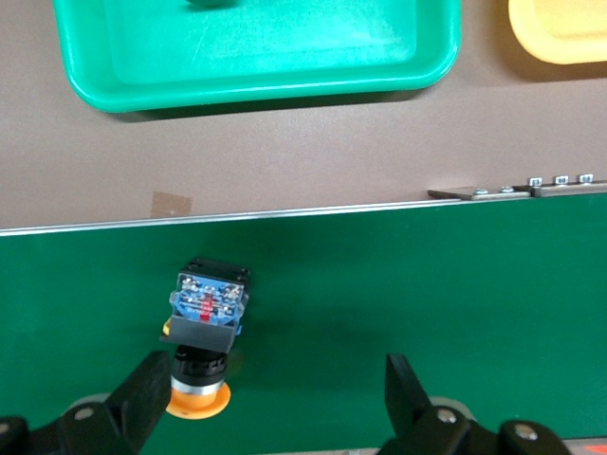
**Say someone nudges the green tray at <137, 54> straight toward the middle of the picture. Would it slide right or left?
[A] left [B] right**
[B]

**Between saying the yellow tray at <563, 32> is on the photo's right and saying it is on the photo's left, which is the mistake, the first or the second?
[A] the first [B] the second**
[B]

